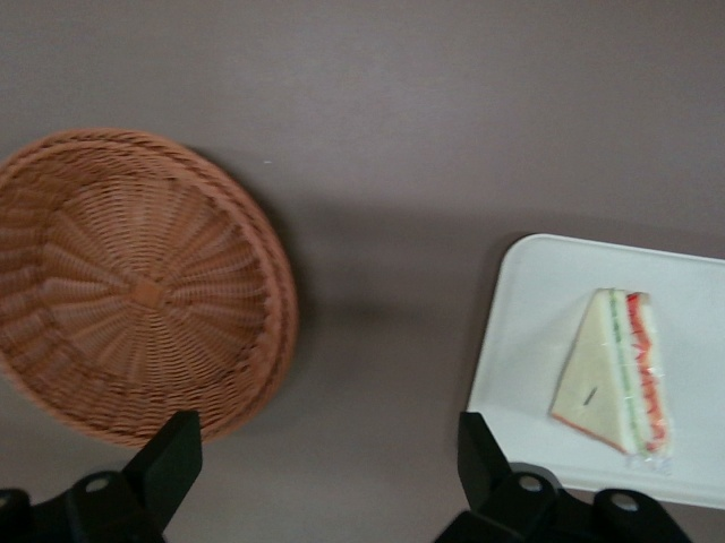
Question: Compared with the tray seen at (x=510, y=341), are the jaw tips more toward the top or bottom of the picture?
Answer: The jaw tips are closer to the bottom edge than the tray seen at (x=510, y=341).

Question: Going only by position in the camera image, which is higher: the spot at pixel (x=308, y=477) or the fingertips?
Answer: The fingertips are higher in the camera image.

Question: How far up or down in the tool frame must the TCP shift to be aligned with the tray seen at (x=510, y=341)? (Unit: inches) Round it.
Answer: In gripper coordinates, the vertical correction needed to align with the tray seen at (x=510, y=341) is 2 in down.

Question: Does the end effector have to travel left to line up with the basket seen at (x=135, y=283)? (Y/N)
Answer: Y

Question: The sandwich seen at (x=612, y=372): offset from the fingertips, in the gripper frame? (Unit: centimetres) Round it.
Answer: Shift 22 cm right, 6 cm down and 20 cm forward.

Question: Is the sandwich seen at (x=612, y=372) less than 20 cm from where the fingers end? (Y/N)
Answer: N

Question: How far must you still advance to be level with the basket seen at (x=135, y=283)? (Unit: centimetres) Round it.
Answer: The basket seen at (x=135, y=283): 26 cm.

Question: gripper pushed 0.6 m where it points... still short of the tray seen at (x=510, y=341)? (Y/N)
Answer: N

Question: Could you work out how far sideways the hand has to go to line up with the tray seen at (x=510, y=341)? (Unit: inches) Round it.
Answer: Around 6 in right.

